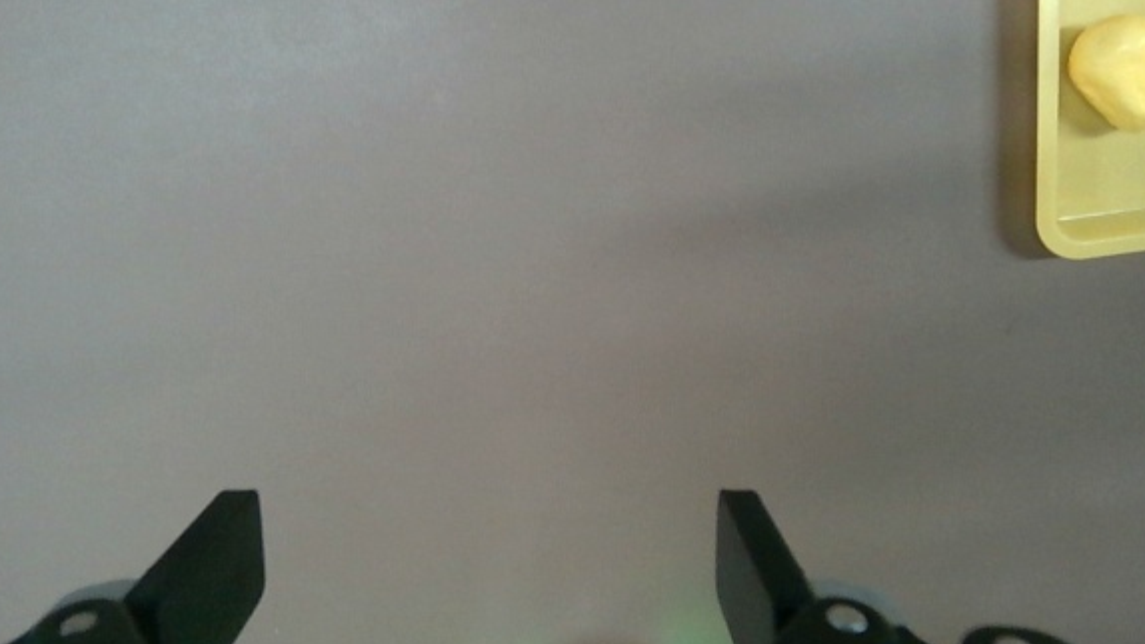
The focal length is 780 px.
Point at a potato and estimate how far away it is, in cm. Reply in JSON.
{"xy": [1122, 71], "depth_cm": 53.4}
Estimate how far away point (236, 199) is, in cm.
60.9
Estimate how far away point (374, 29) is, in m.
0.576
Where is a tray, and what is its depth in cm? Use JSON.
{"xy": [1066, 225], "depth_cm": 58.8}
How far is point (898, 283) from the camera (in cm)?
60.8
